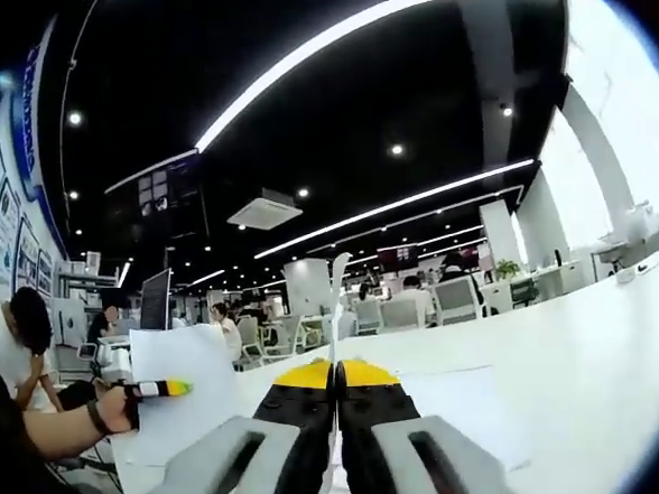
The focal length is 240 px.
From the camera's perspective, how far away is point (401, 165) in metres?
3.600

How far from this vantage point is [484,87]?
1.870 meters

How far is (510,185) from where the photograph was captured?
430.0 centimetres

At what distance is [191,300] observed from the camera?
197.84 inches

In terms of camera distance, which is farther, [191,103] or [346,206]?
[346,206]

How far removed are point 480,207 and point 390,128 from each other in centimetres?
381.4

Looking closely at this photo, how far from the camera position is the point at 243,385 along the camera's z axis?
1.807 feet

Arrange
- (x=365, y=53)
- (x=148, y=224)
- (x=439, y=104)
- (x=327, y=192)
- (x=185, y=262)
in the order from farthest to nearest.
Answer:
(x=185, y=262) → (x=327, y=192) → (x=439, y=104) → (x=365, y=53) → (x=148, y=224)

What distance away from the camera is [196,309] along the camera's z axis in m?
4.985

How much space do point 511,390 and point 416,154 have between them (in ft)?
12.111

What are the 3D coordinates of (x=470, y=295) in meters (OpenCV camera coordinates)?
(1.382, 0.466, 1.995)

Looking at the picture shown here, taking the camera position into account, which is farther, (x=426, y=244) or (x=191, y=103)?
(x=426, y=244)

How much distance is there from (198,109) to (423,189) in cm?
409.2

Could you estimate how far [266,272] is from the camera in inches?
212.06

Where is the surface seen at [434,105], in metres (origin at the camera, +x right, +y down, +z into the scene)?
(1.282, -1.772, 2.344)

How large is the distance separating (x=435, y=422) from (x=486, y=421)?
0.266 meters

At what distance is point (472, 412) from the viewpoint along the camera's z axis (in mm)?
227

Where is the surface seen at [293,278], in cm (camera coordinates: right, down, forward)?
(-84.8, 72.6, 541.9)

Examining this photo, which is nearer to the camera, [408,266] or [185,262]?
[408,266]

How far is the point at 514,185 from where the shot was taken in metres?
4.249

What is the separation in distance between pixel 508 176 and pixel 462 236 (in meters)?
2.130

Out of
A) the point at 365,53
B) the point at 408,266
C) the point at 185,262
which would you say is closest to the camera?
the point at 365,53

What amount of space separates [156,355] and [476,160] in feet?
15.182
